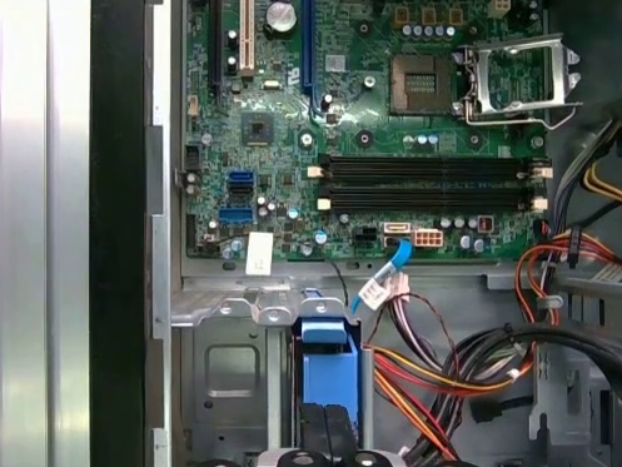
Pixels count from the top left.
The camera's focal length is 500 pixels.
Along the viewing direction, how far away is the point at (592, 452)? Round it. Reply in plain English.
From the viewpoint of this photo, the point at (592, 452) is 30 centimetres away.
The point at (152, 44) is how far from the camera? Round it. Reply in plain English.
The picture puts the point at (152, 44) at a depth of 18 centimetres.
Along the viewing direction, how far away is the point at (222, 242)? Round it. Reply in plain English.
The distance from the camera to the point at (222, 242) is 32 centimetres.
